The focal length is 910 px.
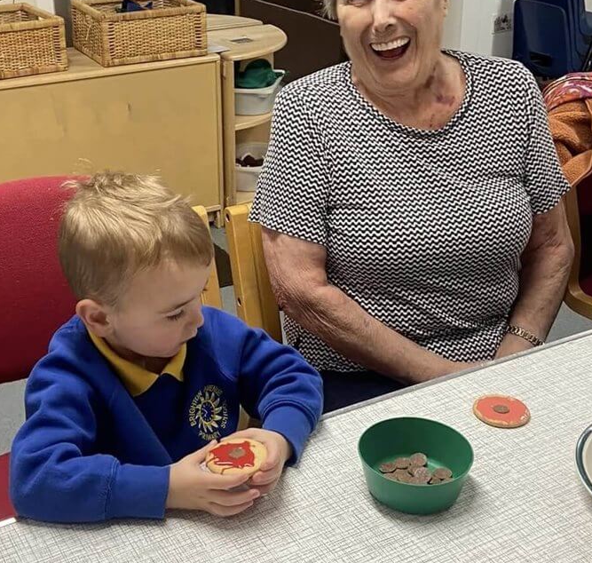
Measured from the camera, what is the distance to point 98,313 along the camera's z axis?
1.02 metres

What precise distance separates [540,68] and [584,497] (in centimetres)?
343

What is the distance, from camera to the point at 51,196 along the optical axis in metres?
1.32

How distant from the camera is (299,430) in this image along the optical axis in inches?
39.8

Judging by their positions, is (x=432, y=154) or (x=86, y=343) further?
(x=432, y=154)

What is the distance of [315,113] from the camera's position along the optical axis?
141cm

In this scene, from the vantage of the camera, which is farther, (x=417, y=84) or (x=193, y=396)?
(x=417, y=84)

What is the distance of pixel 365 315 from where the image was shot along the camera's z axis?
1.44m

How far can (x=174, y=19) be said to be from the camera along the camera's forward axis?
2972 millimetres

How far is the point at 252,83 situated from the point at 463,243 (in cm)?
201

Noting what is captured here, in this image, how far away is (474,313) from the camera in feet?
4.96

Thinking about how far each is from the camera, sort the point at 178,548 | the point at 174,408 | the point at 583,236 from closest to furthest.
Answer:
the point at 178,548, the point at 174,408, the point at 583,236

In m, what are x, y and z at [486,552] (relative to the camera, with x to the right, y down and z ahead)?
(0.18, 0.26, 0.88)

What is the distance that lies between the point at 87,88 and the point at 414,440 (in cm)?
219

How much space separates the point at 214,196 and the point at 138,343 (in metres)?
2.28

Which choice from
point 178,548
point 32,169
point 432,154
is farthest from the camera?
point 32,169

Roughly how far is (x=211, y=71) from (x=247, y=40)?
0.96 ft

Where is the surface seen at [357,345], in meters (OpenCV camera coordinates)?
(0.10, 0.10, 1.43)

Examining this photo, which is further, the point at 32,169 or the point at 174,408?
the point at 32,169

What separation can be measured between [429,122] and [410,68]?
0.09m

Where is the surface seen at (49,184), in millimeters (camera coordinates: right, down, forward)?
(-362, -143, 1334)

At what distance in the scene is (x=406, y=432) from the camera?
101cm

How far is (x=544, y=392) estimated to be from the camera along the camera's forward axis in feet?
3.69
